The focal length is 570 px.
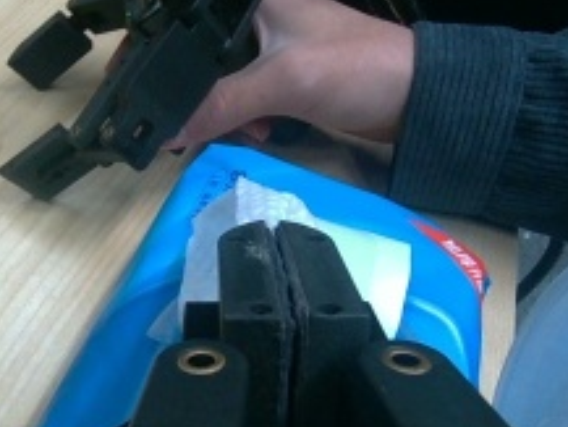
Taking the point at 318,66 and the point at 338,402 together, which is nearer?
the point at 338,402

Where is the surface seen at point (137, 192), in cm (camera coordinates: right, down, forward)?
(-7.0, -1.0, 26.7)

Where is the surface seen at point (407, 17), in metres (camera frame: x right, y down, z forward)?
(0.057, -0.092, 0.284)

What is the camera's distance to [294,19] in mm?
246

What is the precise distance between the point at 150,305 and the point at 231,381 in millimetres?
84

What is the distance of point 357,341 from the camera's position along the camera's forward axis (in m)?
0.081

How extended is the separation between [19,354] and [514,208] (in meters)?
0.223

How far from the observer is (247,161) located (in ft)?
0.630

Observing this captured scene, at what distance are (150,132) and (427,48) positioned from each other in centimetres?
12.0

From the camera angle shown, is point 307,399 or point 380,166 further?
point 380,166

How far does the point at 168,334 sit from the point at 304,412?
0.066 m

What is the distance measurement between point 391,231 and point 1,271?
156 millimetres

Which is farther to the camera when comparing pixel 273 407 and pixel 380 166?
pixel 380 166

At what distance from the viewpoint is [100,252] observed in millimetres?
240

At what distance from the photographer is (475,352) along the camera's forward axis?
16.9cm

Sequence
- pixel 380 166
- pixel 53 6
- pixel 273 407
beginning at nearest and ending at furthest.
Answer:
pixel 273 407, pixel 380 166, pixel 53 6

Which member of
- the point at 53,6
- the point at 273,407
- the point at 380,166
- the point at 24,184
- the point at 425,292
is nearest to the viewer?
the point at 273,407

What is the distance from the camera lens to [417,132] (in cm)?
25.5

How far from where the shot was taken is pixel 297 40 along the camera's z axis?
0.243 metres

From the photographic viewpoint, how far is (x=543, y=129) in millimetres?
249

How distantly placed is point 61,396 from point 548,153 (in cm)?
21.3

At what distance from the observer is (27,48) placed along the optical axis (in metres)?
0.281

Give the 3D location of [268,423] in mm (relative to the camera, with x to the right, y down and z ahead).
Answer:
(-2, 31, 81)
